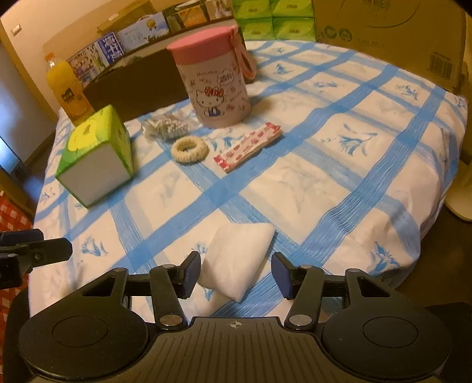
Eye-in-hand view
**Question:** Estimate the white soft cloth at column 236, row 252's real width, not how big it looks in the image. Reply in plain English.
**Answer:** The estimated width of the white soft cloth at column 236, row 252 is 4.6cm.

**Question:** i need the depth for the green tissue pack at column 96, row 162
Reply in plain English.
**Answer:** Measured from the camera, the green tissue pack at column 96, row 162 is 24.2cm away.

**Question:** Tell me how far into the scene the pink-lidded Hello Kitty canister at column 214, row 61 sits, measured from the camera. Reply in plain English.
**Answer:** The pink-lidded Hello Kitty canister at column 214, row 61 sits 23.0cm from the camera.

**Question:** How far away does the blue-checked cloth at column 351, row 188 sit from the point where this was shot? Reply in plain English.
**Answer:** The estimated depth of the blue-checked cloth at column 351, row 188 from the camera is 20.1cm.

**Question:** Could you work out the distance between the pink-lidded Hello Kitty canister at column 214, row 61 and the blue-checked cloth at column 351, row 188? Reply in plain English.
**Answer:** The pink-lidded Hello Kitty canister at column 214, row 61 and the blue-checked cloth at column 351, row 188 are 21.7cm apart.

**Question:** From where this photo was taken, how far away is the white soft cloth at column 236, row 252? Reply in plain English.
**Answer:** The white soft cloth at column 236, row 252 appears at a camera distance of 17.9cm.

